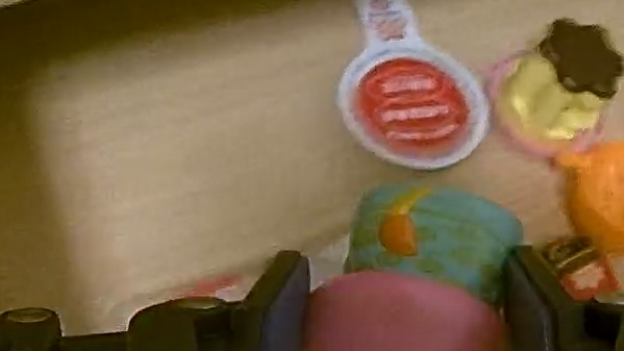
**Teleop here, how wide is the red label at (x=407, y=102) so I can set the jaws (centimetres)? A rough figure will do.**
I'd estimate 5 centimetres.

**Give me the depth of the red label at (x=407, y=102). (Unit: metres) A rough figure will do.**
The depth is 0.31 metres.

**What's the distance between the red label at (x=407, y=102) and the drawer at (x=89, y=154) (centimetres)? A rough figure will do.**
Roughly 13 centimetres.

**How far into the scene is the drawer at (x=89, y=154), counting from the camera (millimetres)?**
The drawer at (x=89, y=154) sits about 275 millimetres away.

